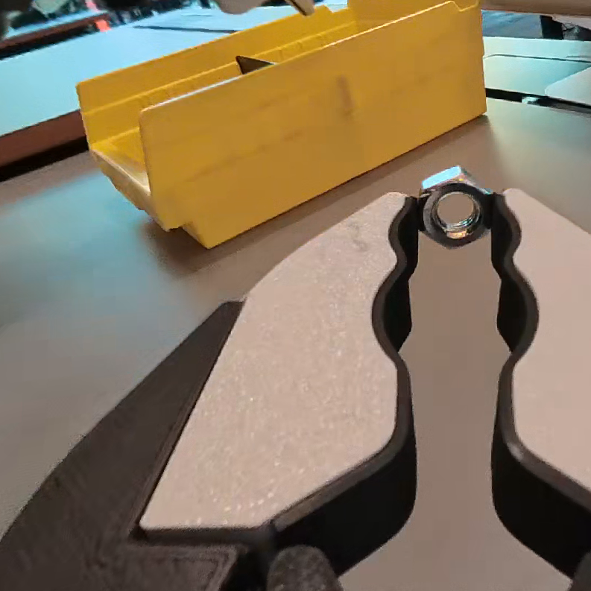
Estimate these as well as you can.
- range to pixel column 538, row 360: 7.9 cm.
- Euclidean pixel column 538, row 360–pixel column 36, row 241: 54.0 cm.
- pixel column 261, row 557 depth from viewpoint: 6.9 cm.
- camera-to-pixel column 337, row 566 distance: 7.7 cm.
- straight-line distance pixel column 130, row 456 to pixel column 575, row 362: 5.7 cm.
- viewer distance to pixel column 575, row 362: 7.7 cm.
